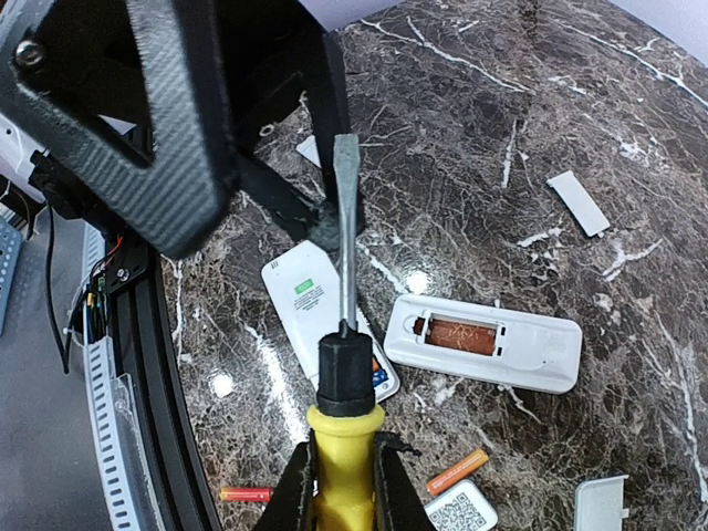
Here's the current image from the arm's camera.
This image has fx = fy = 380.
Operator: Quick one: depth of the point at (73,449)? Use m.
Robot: Looks like 0.295 metres.
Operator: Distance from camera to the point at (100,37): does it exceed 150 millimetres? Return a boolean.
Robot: False
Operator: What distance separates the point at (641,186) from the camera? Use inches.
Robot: Estimated at 10.0 inches.
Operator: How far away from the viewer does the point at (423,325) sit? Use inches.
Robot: Looks like 9.6 inches.
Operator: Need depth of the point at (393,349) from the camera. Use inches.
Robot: I'd estimate 9.6 inches.
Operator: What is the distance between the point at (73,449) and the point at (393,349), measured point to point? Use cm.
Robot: approx 34.8 centimetres
